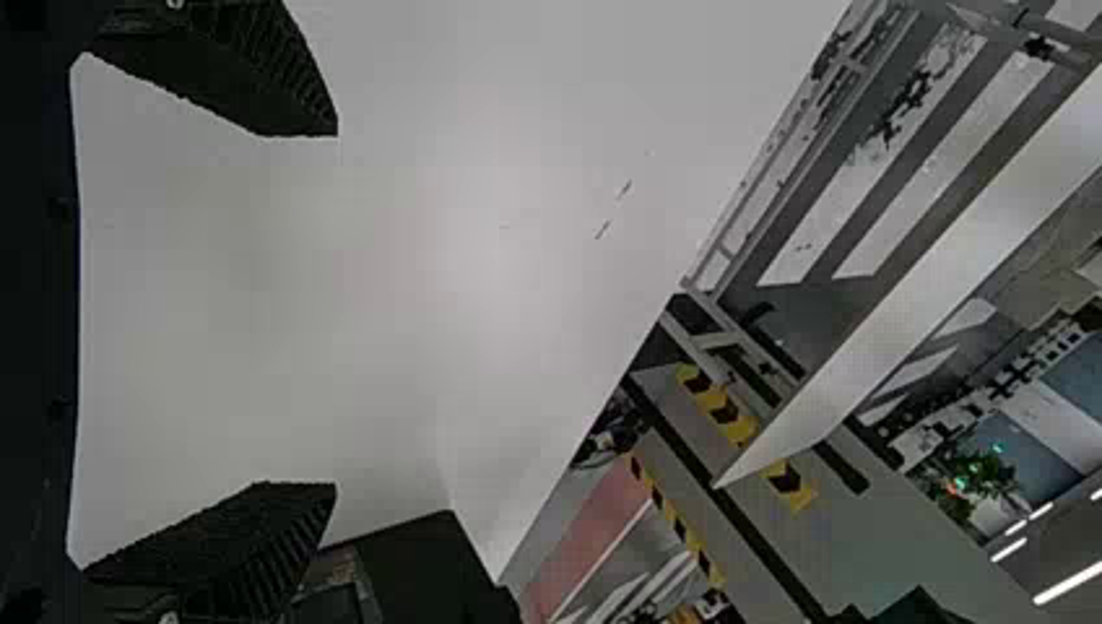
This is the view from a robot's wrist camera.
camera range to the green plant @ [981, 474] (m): 8.774
